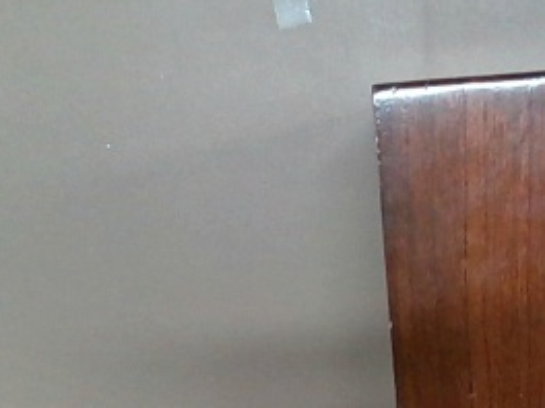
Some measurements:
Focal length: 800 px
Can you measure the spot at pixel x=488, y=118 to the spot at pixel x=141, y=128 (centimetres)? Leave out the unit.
30.8
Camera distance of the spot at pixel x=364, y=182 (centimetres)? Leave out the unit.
58.3
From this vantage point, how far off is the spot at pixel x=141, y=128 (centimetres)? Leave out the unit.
60.5
